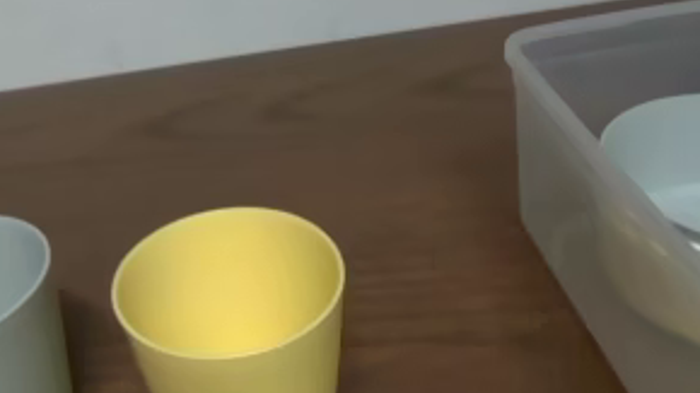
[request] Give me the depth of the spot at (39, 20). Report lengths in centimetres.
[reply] 54.1 cm
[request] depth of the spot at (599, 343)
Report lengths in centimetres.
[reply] 33.5 cm
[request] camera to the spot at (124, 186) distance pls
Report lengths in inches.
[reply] 17.9 in
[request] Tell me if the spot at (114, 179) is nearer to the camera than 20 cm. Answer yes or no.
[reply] no
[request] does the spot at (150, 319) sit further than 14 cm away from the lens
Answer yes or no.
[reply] yes
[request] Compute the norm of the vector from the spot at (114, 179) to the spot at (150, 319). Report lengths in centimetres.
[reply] 21.1 cm
